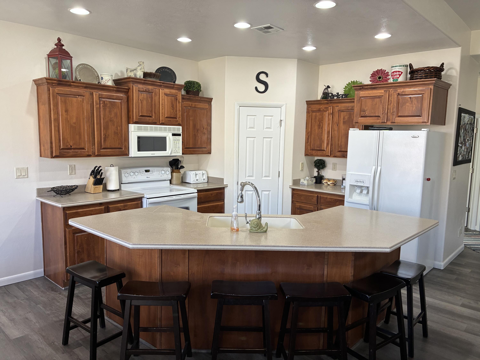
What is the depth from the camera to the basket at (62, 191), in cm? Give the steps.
Edges: (46, 191), (77, 187)
Physical size across the line of sight ≈ 35.1 cm
Apparent size = √((77 − 46)² + (191 − 187)²) = 31 px
Focal length ≈ 360 px
Depth = focal length × physical size ÷ apparent size = 360 × 35.1 ÷ 31 = 407.6 cm
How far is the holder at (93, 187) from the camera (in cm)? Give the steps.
Edges: (85, 186), (102, 186)
Physical size across the line of sight ≈ 20.1 cm
Apparent size = 102 − 85 = 17 px
Depth = focal length × physical size ÷ apparent size = 360 × 20.1 ÷ 17 = 425.6 cm
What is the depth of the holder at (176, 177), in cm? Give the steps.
Edges: (176, 169), (176, 184)
Physical size across the line of sight ≈ 21.7 cm
Apparent size = 184 − 169 = 15 px
Depth = focal length × physical size ÷ apparent size = 360 × 21.7 ÷ 15 = 520.8 cm
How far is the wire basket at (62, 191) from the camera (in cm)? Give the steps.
Edges: (47, 191), (77, 187)
Physical size across the line of sight ≈ 34.9 cm
Apparent size = √((77 − 47)² + (191 − 187)²) = 30 px
Depth = focal length × physical size ÷ apparent size = 360 × 34.9 ÷ 30 = 418.8 cm
